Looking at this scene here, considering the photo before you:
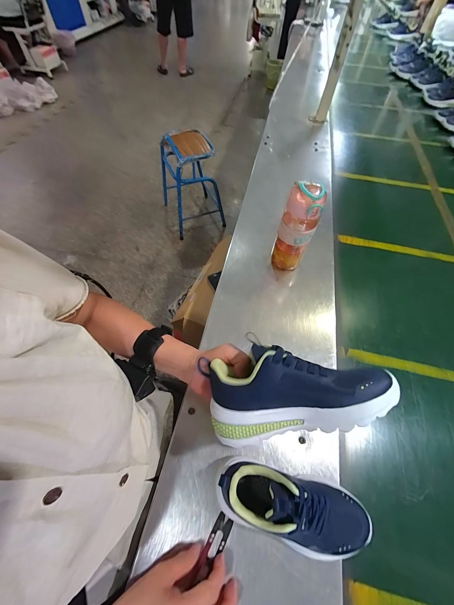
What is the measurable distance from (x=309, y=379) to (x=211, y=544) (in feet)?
0.887

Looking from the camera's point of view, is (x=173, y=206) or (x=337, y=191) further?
(x=173, y=206)

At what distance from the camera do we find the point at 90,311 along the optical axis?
1.102 ft

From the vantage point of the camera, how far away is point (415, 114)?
112.3 centimetres

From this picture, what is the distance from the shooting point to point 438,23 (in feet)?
4.607

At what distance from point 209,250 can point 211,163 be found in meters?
0.884

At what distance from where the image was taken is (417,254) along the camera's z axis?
63.8 cm

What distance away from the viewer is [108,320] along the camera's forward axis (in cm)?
34.1

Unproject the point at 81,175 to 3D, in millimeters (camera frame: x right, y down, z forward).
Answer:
(-1149, -1004, 1847)

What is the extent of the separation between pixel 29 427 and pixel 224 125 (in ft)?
9.093

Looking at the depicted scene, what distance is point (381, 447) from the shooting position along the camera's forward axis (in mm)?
397

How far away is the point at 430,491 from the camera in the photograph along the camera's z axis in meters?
0.377

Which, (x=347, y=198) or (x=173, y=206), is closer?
(x=347, y=198)

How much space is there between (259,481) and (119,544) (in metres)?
0.200

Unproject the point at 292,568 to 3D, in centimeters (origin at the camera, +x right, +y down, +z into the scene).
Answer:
(8.6, 35.0, 30.8)

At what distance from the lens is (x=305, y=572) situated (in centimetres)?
30.8

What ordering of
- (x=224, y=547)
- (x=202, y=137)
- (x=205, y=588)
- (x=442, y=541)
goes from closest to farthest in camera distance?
(x=205, y=588) < (x=224, y=547) < (x=442, y=541) < (x=202, y=137)

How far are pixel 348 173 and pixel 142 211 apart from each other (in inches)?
50.25

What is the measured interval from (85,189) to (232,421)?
2081 mm

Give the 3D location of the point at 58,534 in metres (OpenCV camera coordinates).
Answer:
(-0.134, 0.184, 0.186)

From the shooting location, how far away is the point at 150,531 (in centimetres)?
32.7

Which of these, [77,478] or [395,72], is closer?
[77,478]

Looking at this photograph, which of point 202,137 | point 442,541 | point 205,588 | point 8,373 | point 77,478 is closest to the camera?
point 8,373
